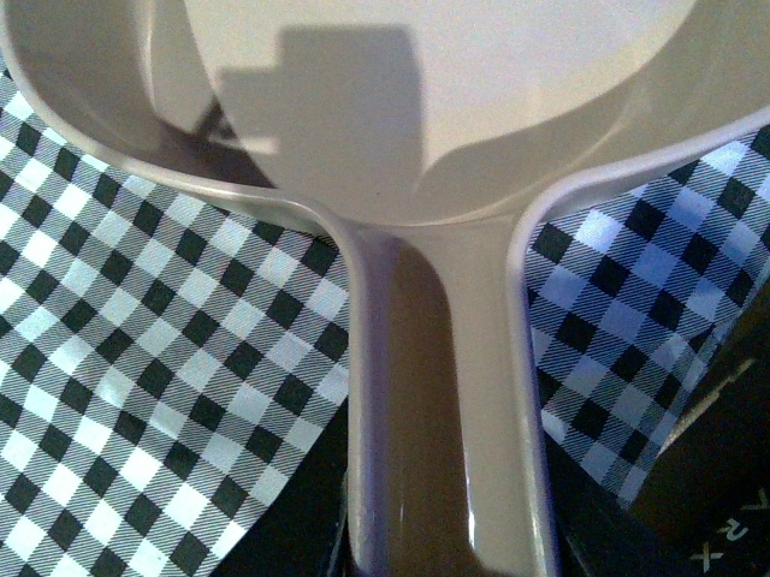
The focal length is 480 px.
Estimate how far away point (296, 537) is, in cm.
6.1
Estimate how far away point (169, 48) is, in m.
0.164
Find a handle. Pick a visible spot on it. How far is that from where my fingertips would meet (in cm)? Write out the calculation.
Where the fingertips would meet: at (426, 395), depth ≈ 10.2 cm
Handle: at (445, 287), depth ≈ 8.8 cm
Ahead = object depth − fingertip depth = 8.8 − 10.2 = -1.4 cm
Right of the fingertips ≈ 0.2 cm
Down from the fingertips ≈ -2.3 cm
Total distance = √(ahead² + right² + down²) = √((-1.4)² + 0.2² + (-2.3)²) = 2.7 cm
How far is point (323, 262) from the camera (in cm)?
15.5
